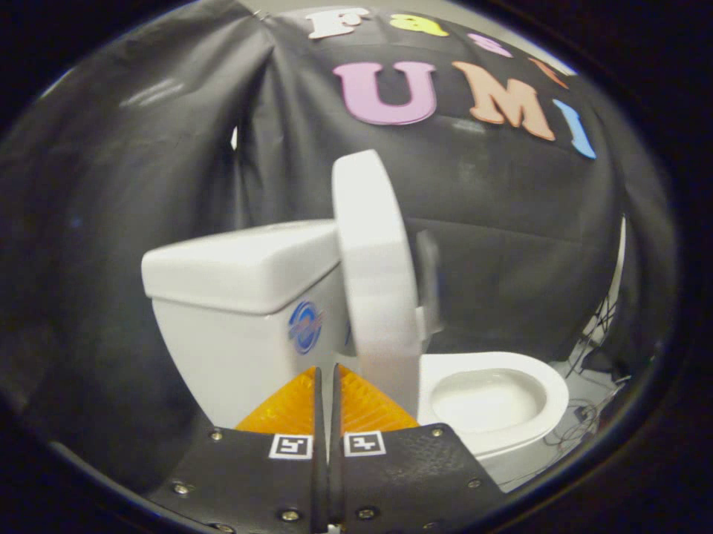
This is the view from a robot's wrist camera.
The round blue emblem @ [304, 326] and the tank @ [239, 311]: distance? Around 4.5 cm.
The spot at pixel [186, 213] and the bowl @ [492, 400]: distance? Around 81.7 cm.
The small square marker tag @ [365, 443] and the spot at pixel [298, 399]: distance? Around 4.8 cm.
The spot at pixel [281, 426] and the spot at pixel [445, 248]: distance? Around 68.3 cm.
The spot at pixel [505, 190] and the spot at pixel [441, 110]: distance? Around 34.7 cm.
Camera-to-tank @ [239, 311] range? Its depth is about 12.6 cm.
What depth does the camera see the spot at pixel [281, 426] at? Roughly 7.4 cm from the viewpoint.
